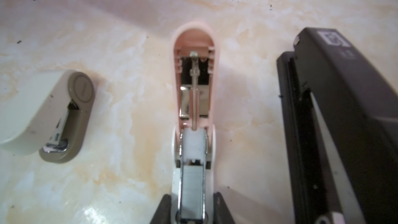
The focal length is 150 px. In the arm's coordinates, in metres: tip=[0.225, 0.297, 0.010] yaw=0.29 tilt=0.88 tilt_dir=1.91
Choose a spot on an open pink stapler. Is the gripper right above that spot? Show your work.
Open pink stapler: pixel (194, 34)
Where the gripper would land: (189, 202)
Offset right in the image ≈ 0.007 m
Offset up in the image ≈ 0.062 m
Image right, in the arm's axes = (cos(yaw), sin(yaw)) = (cos(0.29), sin(0.29)) = (0.958, 0.286)
Image up, in the arm's axes = (-sin(yaw), cos(yaw)) = (-0.286, 0.958)
Move = offset right × image right + offset up × image up = 0.007 × (0.958, 0.286) + 0.062 × (-0.286, 0.958) = (-0.011, 0.061) m
Target = tip + move = (0.225, 0.297) + (-0.011, 0.061) = (0.214, 0.358) m
Distance to move = √((-0.011)² + 0.061²) = 0.062 m
Lined up (within 0.02 m)? 0.062 ≥ 0.02, so no
